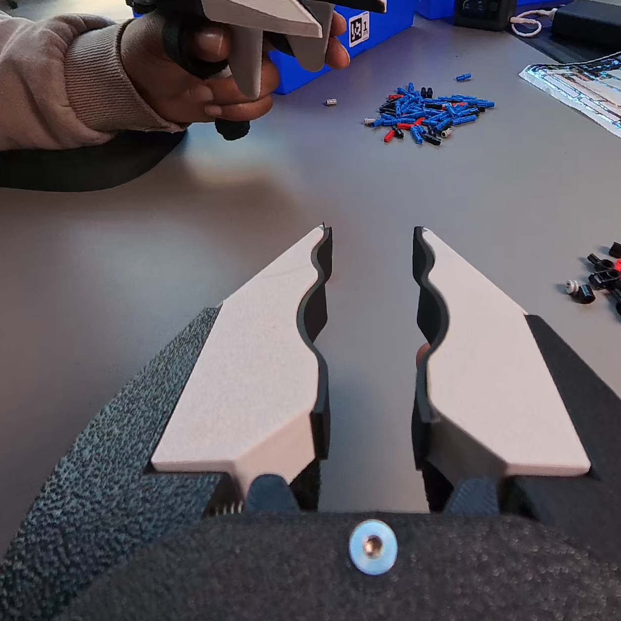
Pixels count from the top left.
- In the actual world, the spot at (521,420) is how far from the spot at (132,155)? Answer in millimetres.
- Just about 348 millimetres.
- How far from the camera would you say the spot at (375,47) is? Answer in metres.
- Estimated at 0.462 metres.
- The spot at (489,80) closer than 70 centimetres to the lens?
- Yes.
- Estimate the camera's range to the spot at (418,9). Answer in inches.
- It's 20.4 inches away.
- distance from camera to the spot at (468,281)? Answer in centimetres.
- That's 9.8 centimetres.
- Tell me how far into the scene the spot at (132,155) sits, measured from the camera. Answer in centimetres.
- Looks like 33.2 centimetres.
